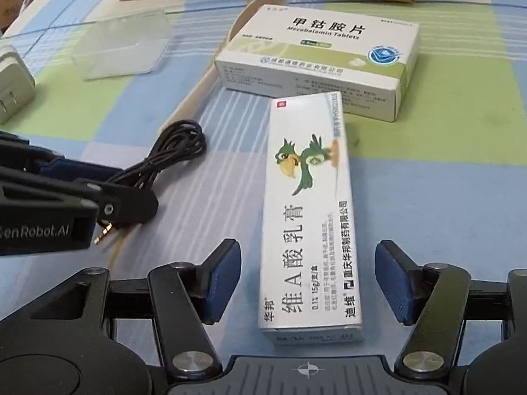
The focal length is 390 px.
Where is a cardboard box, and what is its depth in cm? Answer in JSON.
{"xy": [309, 296], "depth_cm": 12.5}
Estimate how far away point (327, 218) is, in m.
0.142
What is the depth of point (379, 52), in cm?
22.8
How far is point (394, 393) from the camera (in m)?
0.050
